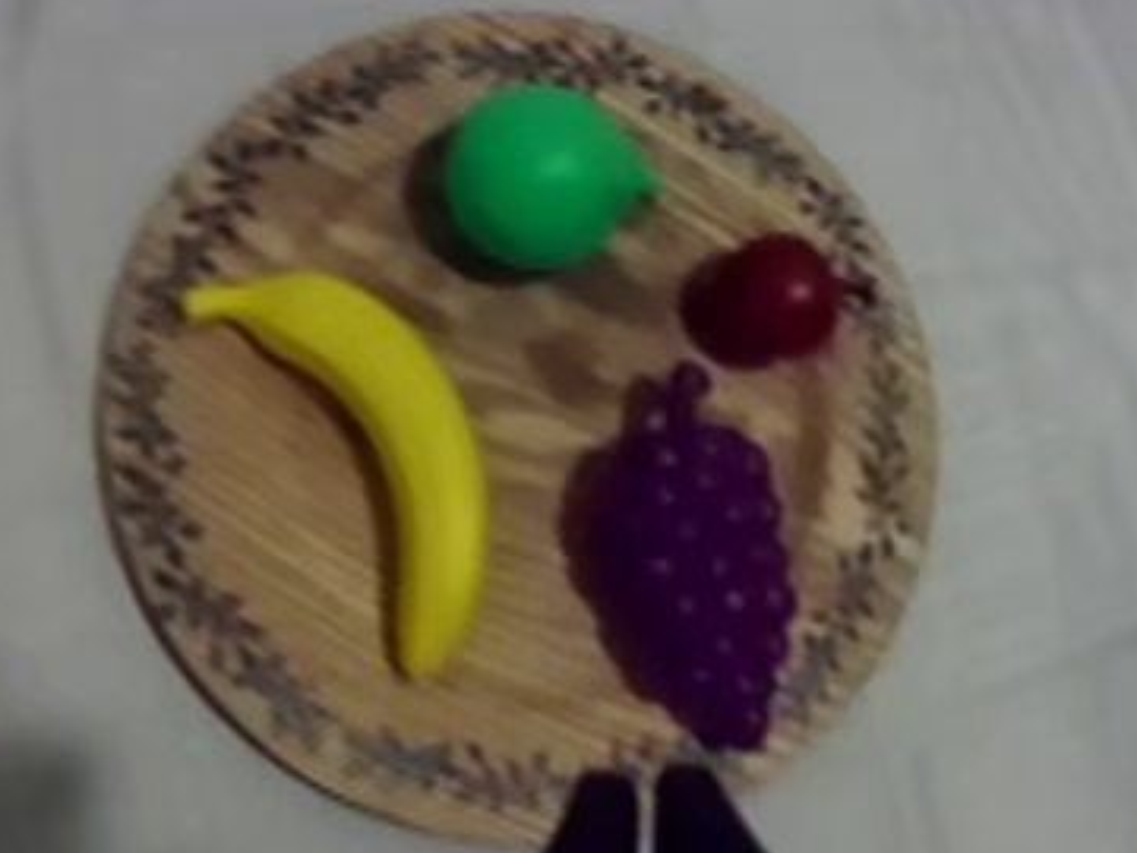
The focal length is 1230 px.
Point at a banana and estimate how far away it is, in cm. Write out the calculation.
Location: (311, 314)
Opposite edges: (276, 277), (475, 607)
Span in pixels = √((475 − 276)² + (607 − 277)²) = 385 px
True span ≈ 13.2 cm
Distance = focal length × true span ÷ span in pixels = 1230 × 13.2 ÷ 385 = 42.2 cm
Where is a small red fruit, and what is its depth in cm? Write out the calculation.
Location: (759, 298)
Opposite edges: (687, 327), (836, 277)
Span in pixels = √((836 − 687)² + (327 − 277)²) = 157 px
True span ≈ 6.2 cm
Distance = focal length × true span ÷ span in pixels = 1230 × 6.2 ÷ 157 = 48.6 cm
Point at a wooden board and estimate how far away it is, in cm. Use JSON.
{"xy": [235, 465], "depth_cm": 40.9}
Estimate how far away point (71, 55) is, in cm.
41.0
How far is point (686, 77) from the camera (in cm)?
48.2
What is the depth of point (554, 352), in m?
0.459
